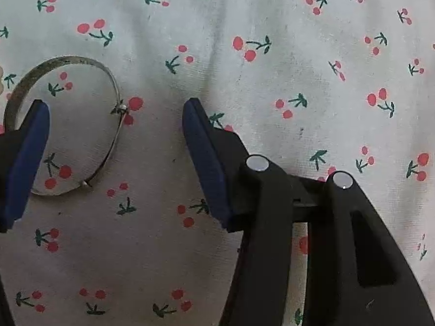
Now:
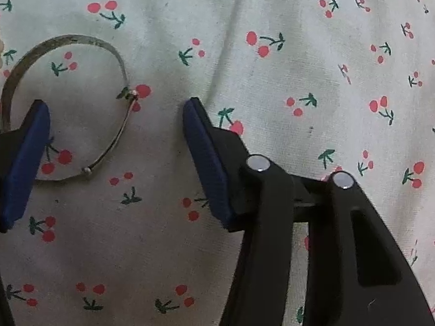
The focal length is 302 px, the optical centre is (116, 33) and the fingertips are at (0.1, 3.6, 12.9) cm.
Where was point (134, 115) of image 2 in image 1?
[127, 128]
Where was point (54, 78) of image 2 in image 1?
[51, 98]
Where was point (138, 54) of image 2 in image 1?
[127, 69]
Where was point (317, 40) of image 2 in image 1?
[305, 39]
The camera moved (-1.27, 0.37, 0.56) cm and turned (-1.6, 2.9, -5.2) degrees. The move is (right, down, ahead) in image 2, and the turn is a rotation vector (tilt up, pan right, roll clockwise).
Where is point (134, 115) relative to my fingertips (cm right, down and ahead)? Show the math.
In image 1: (127, 128)
Lens distortion: small
Corrected for the turn = (127, 128) rotated by (1.6, -2.9, 5.2) degrees = (103, 119)
Shift in x = 103 - 134 = -31 px
Pixels from centre = 103 - 116 = -13 px
Depth = (focal length * move right - pixels from centre * move ahead) / shift = (302 * (-1.27) - (-13) * 0.56) / (-31) = (-383.54 - (-7.28)) / (-31) = -376.26 / (-31) = 12.1 cm
Right of the camera = (x - centre x) * depth / focal length = (134 - 116) * 12.1 / 302 = 0.7 cm
Down from the camera = (y - centre y) * depth / focal length = (115 - 33) * 12.1 / 302 = 3.3 cm
From the fingertips = (right, down, depth) - fingertips = (0.7, 3.3, 12.1) - (0.1, 3.6, 12.9) = (0.6, -0.3, -0.8) cm
Would the fingertips close on that exact spot? yes
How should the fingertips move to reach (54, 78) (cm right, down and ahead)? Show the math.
In image 1: (51, 98)
Lens distortion: small
Corrected for the turn = (51, 98) rotated by (1.6, -2.9, 5.2) degrees = (30, 83)
Shift in x = 30 - 54 = -24 px
Pixels from centre = 30 - 116 = -86 px
Depth = (focal length * move right - pixels from centre * move ahead) / shift = (302 * (-1.27) - (-86) * 0.56) / (-24) = (-383.54 - (-48.16)) / (-24) = -335.38 / (-24) = 14.0 cm
Right of the camera = (x - centre x) * depth / focal length = (54 - 116) * 14.0 / 302 = -2.9 cm
Down from the camera = (y - centre y) * depth / focal length = (78 - 33) * 14.0 / 302 = 2.1 cm
From the fingertips = (right, down, depth) - fingertips = (-2.9, 2.1, 14.0) - (0.1, 3.6, 12.9) = (-3.0, -1.5, 1.1) cm
Would the fingertips close on that exact spot? maybe
